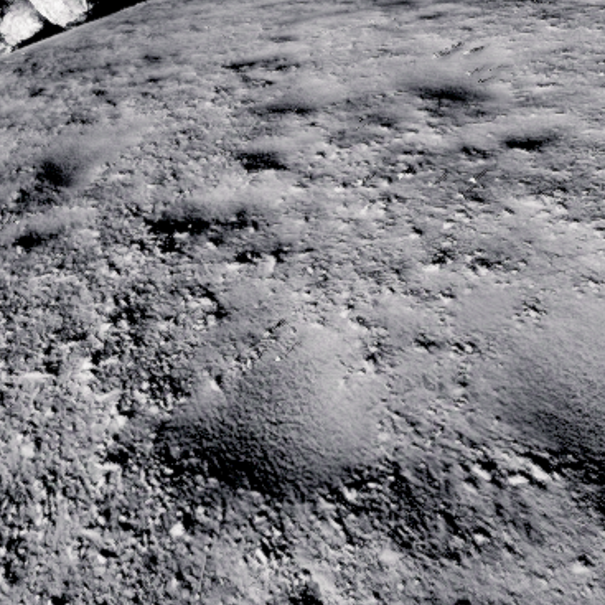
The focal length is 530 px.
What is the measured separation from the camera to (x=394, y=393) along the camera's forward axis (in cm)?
254

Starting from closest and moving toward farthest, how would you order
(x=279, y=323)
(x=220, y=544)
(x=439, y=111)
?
1. (x=220, y=544)
2. (x=279, y=323)
3. (x=439, y=111)

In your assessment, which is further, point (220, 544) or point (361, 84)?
point (361, 84)

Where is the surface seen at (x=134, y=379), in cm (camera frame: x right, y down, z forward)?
(-91, 39, 305)

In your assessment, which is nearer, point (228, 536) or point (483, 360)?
point (228, 536)

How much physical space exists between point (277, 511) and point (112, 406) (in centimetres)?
115

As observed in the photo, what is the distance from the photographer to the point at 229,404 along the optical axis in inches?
108

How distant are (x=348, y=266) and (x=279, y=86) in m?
3.76

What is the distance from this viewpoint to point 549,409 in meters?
2.28

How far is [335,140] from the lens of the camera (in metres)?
4.64

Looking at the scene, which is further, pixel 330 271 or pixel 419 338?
pixel 330 271

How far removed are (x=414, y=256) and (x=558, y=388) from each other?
45.9 inches

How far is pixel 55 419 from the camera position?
299cm

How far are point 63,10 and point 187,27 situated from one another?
8.18m

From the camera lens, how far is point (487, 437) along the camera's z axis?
2269 millimetres

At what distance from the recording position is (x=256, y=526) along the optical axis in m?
2.28

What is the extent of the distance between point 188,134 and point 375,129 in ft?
7.09

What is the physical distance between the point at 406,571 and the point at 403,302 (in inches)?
52.6

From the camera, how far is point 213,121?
226 inches

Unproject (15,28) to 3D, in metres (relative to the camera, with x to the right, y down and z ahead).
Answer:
(-9.24, -8.89, 16.41)

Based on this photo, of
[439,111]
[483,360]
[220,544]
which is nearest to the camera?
[220,544]

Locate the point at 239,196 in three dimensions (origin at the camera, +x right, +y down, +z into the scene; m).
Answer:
(-0.50, -0.89, 4.29)

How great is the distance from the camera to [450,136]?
13.8 ft
